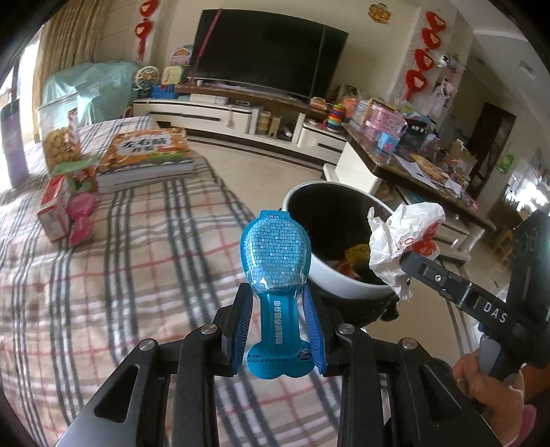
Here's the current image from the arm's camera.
depth to the surface at (x=205, y=322): 16.0 cm
the surface at (x=341, y=138) z-depth: 142.9 cm
sensor-to-surface at (x=170, y=360) distance: 6.1 cm
camera depth of the surface at (x=116, y=132): 37.1 cm
direct distance the surface at (x=232, y=87)–the surface at (x=171, y=260): 169.8 cm
